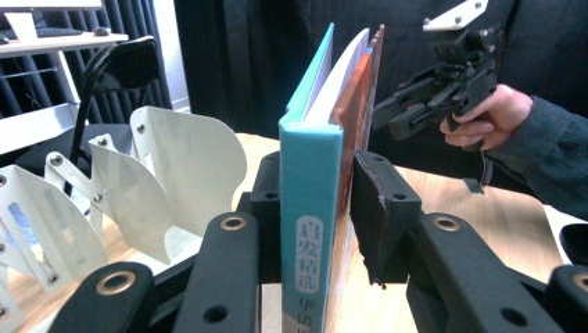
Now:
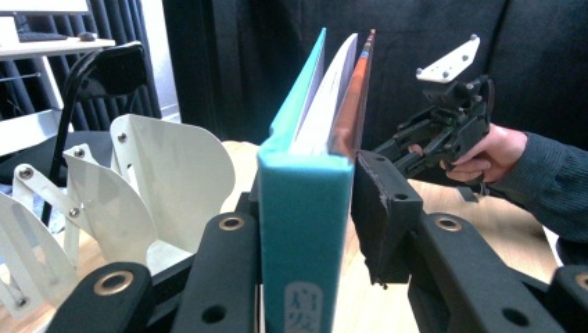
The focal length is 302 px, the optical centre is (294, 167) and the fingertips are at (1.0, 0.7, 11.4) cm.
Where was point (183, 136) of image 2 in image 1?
[198, 127]
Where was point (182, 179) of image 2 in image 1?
[196, 168]
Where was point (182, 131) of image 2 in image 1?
[197, 122]
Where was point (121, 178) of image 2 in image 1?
[142, 165]
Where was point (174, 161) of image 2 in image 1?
[188, 151]
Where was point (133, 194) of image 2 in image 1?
[152, 181]
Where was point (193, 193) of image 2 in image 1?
[207, 181]
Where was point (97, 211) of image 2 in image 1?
[119, 197]
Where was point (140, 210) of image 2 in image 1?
[158, 196]
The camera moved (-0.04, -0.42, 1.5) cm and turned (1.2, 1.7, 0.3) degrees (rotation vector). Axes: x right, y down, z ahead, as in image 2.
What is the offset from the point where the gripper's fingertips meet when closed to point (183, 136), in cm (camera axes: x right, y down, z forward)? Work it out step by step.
Same point in image 1: (198, 127)
Lens distortion: small
Corrected for the turn = (198, 127) rotated by (-1.2, -1.7, -0.3) degrees = (188, 134)
Shift in x = 188 − 183 = 5 px, too small to triangulate
Estimated depth ≈ 29.8 cm
Right of the camera = (x − centre x) × depth / focal length = (183 − 294) × 29.8 / 302 = -11.0 cm
Down from the camera = (y − centre y) × depth / focal length = (136 − 167) × 29.8 / 302 = -3.1 cm
From the fingertips = (right, down, depth) − fingertips = (-11.0, -3.1, 29.8) − (1.0, 0.7, 11.4) = (-12.0, -3.8, 18.4) cm
Between the fingers? no
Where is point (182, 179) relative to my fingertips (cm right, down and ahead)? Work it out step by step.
Same point in image 1: (196, 168)
Lens distortion: small
Corrected for the turn = (196, 168) rotated by (-1.2, -1.7, -0.3) degrees = (186, 175)
Shift in x = 186 − 182 = 4 px, too small to triangulate
Estimated depth ≈ 32.5 cm
Right of the camera = (x − centre x) × depth / focal length = (182 − 294) × 32.5 / 302 = -12.1 cm
Down from the camera = (y − centre y) × depth / focal length = (179 − 167) × 32.5 / 302 = 1.3 cm
From the fingertips = (right, down, depth) − fingertips = (-12.1, 1.3, 32.5) − (1.0, 0.7, 11.4) = (-13.1, 0.6, 21.1) cm
Between the fingers? no
